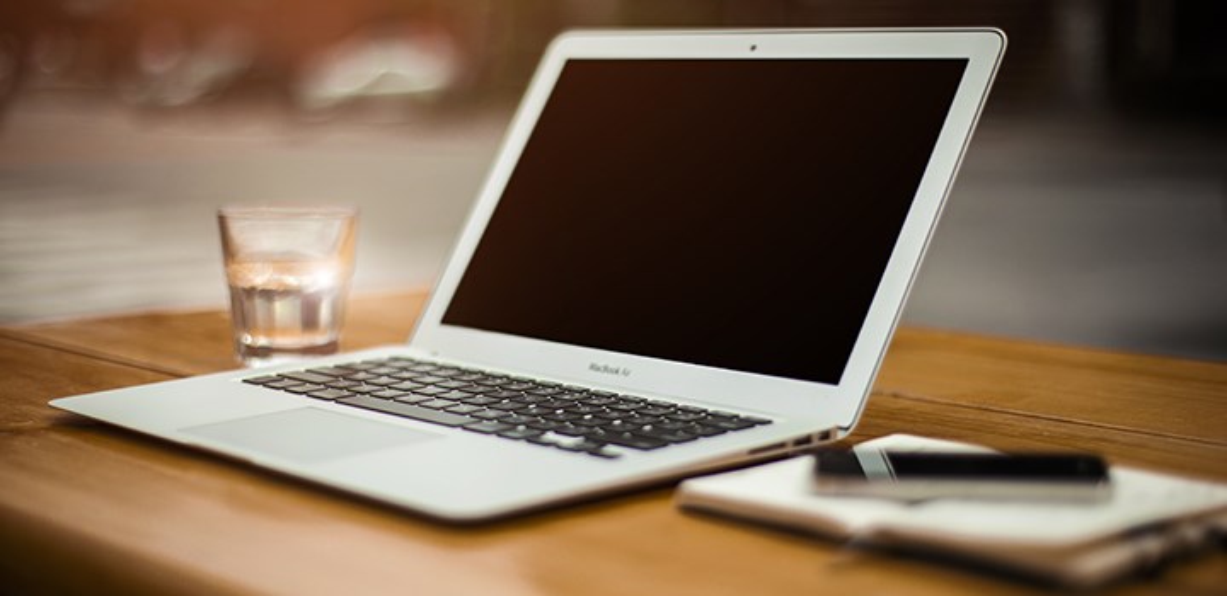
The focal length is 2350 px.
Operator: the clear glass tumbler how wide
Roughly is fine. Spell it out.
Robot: seven centimetres
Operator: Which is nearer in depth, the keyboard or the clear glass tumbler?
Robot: the keyboard
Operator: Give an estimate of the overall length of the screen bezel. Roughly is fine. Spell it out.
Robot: thirty-three centimetres
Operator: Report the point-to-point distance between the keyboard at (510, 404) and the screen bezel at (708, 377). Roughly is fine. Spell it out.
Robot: eleven centimetres
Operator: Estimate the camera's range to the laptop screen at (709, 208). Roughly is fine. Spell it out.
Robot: one hundred twenty-nine centimetres
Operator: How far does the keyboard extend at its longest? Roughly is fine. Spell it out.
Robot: twenty-six centimetres
